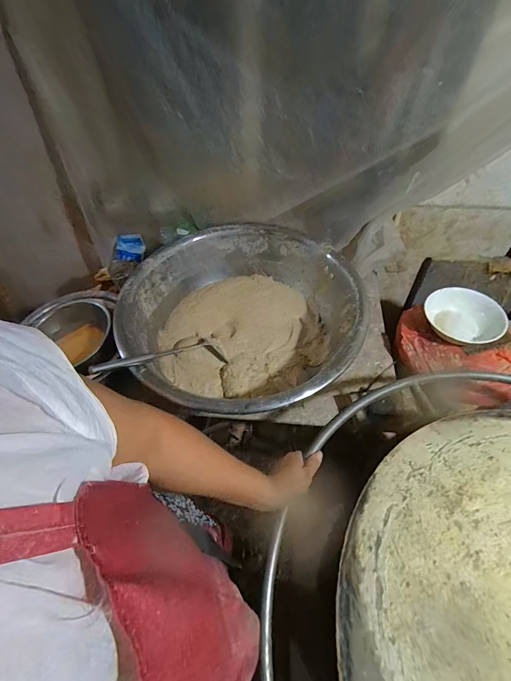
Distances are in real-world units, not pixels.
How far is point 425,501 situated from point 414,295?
78.9 centimetres

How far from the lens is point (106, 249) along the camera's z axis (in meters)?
1.148

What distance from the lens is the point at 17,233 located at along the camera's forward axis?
1.234 meters

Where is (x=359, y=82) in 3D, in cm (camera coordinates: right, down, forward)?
(22.2, -55.0, 69.4)

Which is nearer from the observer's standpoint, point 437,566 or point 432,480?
point 437,566

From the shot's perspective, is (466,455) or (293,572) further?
(293,572)

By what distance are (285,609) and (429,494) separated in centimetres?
88.5

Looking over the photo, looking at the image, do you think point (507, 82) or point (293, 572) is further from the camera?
point (293, 572)

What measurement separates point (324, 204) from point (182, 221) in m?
0.446

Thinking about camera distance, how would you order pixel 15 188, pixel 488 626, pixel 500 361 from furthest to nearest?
pixel 15 188 → pixel 500 361 → pixel 488 626

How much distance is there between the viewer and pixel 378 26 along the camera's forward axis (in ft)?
2.212

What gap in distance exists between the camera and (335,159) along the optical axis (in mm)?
828

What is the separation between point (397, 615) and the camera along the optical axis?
0.406 m

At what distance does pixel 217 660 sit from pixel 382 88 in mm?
977

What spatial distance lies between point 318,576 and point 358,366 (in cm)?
76.1

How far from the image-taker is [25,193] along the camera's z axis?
1.100 metres

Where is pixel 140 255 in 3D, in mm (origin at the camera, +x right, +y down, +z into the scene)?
(-408, -302, 1158)

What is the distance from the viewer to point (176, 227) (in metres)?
1.039

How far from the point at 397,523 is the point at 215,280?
0.807 metres

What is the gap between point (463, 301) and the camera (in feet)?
2.743

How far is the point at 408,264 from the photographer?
1065mm

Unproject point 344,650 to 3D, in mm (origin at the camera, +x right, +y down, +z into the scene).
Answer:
(106, 371, 389)

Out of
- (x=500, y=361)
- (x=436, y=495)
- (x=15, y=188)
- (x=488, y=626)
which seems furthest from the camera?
(x=15, y=188)
